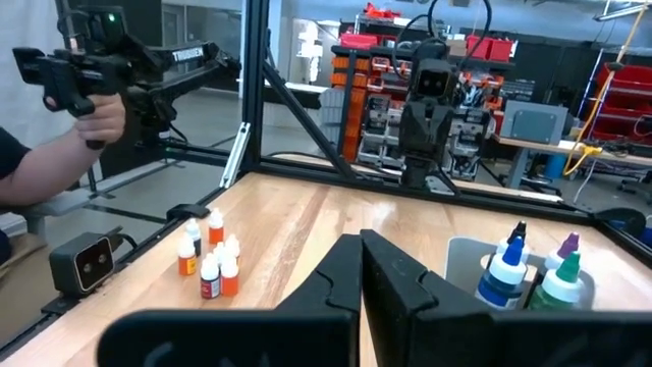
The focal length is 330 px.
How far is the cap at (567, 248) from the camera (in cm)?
29.5
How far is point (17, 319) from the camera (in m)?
0.295
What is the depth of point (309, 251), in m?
0.457
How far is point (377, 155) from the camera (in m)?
2.229
